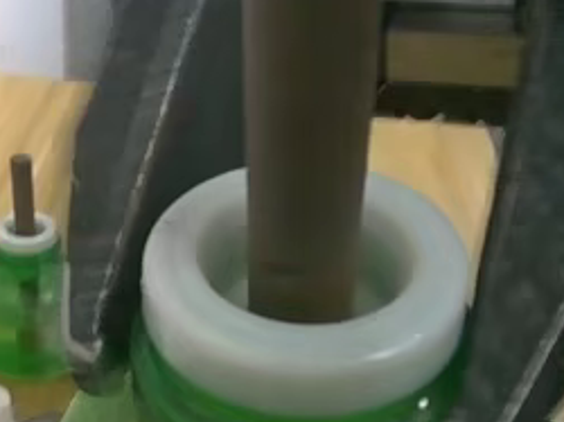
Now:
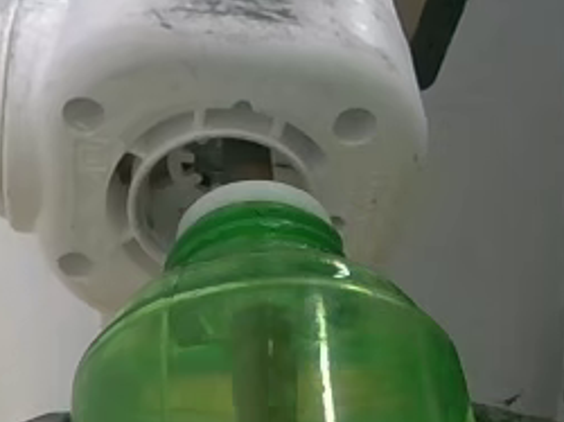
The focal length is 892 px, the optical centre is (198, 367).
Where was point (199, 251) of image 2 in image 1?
moved
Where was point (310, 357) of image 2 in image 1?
moved
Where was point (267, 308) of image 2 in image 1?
moved
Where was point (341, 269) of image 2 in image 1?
moved
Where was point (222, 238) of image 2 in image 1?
moved
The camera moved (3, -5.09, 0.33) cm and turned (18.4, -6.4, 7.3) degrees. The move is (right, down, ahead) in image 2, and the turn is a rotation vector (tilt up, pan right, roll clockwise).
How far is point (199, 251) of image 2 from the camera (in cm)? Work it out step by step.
Match in image 1: it moved, so can't triangulate
Depth by eye ≈ 9.4 cm
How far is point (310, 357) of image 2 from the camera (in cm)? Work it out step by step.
Match in image 1: it moved, so can't triangulate
Depth by eye ≈ 8.1 cm
